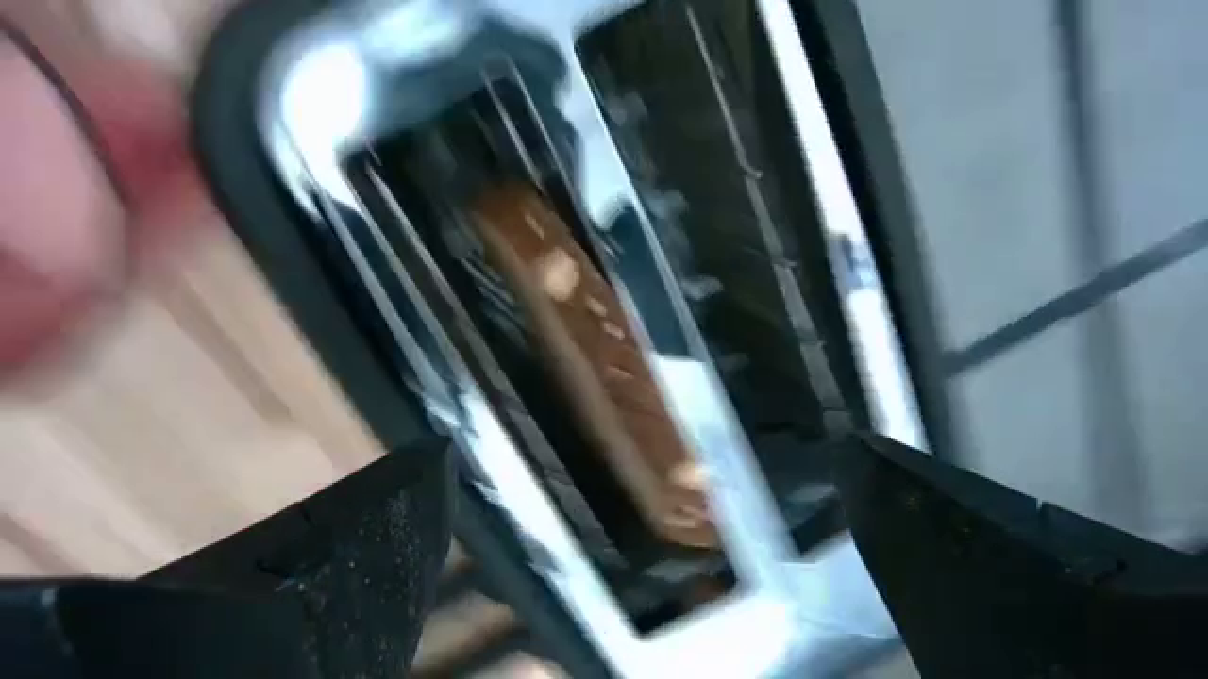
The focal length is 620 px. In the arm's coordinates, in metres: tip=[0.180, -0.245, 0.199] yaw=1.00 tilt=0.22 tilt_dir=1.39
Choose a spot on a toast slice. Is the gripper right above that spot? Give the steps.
Toast slice: pixel (587, 368)
Going straight down, the gripper lands at: (617, 385)
Gap right in the picture ≈ -0.007 m
Gap up in the picture ≈ 0.005 m
Picture right, in the arm's axes = (cos(yaw), sin(yaw)) = (cos(1.00), sin(1.00)) = (0.540, 0.841)
Picture up, in the arm's axes = (-sin(yaw), cos(yaw)) = (-0.841, 0.540)
Move = gap right × picture right + gap up × picture up = -0.007 × (0.540, 0.841) + 0.005 × (-0.841, 0.540) = (-0.008, -0.003) m
New position = tip + move = (0.180, -0.245) + (-0.008, -0.003) = (0.172, -0.248) m
Length of the move = √((-0.008)² + (-0.003)²) = 0.009 m
Lined up (within 0.02 m)? 0.009 < 0.02, so yes
